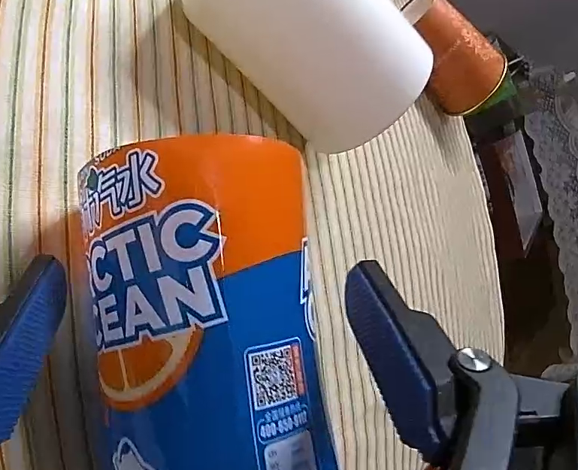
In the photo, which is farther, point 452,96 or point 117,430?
point 452,96

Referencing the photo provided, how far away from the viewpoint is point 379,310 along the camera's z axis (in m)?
0.103

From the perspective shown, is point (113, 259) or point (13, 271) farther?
point (13, 271)

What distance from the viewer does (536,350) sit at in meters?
1.110

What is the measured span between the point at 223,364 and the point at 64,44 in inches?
4.83

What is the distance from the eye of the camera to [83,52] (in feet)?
0.472

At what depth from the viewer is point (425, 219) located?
1.013 feet

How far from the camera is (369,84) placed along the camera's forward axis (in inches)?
6.80

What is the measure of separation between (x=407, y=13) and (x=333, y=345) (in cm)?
25.7

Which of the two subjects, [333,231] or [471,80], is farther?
[471,80]

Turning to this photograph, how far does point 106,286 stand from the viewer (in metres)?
0.094

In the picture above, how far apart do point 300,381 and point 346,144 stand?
0.401 feet

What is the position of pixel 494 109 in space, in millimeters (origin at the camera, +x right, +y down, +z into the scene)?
(376, -203, 750)

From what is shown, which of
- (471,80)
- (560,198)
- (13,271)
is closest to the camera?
(13,271)

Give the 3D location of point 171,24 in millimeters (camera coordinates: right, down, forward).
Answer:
(-48, -89, 177)

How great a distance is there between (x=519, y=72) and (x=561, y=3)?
21.2cm

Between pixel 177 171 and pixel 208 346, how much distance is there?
36 mm

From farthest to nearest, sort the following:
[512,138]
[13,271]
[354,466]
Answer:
[512,138], [354,466], [13,271]

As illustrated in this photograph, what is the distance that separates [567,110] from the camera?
0.953 m

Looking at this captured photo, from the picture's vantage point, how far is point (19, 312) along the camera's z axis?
84 millimetres

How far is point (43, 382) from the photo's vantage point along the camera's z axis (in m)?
0.118

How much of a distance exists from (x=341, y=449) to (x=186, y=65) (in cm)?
19.1

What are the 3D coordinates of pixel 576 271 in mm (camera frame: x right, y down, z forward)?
(710, 122, 984)
